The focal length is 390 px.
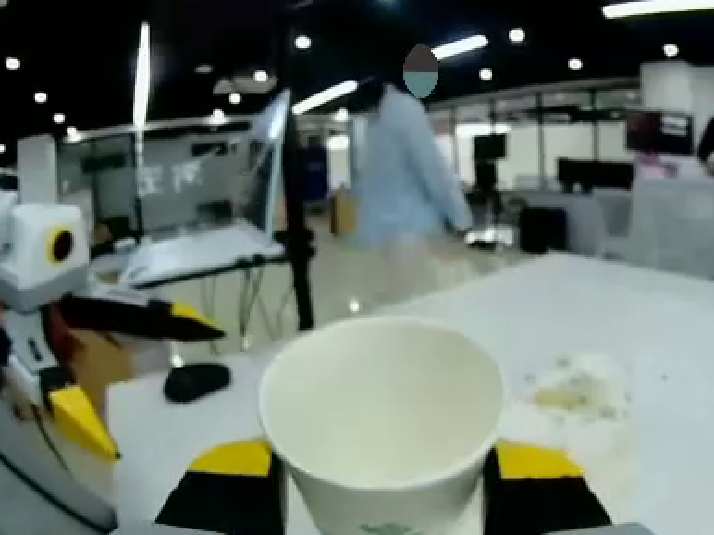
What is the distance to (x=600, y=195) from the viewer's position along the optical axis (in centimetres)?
193.8

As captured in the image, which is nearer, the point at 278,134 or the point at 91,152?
the point at 278,134

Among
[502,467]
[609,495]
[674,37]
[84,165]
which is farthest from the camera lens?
[84,165]

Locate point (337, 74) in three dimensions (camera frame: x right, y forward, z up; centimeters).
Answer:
(-31.4, 527.2, 282.4)

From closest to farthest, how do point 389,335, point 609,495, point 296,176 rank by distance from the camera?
1. point 389,335
2. point 609,495
3. point 296,176

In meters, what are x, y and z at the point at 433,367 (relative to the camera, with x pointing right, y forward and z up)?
(0.023, 0.116, -0.031)

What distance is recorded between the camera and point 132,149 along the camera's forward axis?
5.227m

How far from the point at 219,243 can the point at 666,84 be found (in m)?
5.303

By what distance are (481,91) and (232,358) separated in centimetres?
568.3

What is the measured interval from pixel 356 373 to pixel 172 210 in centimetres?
617.2

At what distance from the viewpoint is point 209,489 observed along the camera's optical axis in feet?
0.248

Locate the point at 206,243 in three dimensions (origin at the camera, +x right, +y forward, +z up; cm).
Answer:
(-30.1, 74.2, 4.8)

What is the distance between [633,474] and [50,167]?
675.8 cm

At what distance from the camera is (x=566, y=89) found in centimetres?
452.3

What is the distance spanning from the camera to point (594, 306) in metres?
0.661

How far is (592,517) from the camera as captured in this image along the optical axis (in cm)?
6.1

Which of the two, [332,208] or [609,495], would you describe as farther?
[332,208]

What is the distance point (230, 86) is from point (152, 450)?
5.762 meters

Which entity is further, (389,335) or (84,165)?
(84,165)

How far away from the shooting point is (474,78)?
513.3cm

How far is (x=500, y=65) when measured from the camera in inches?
193.10

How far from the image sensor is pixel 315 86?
5565 millimetres

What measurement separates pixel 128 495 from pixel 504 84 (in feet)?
19.608
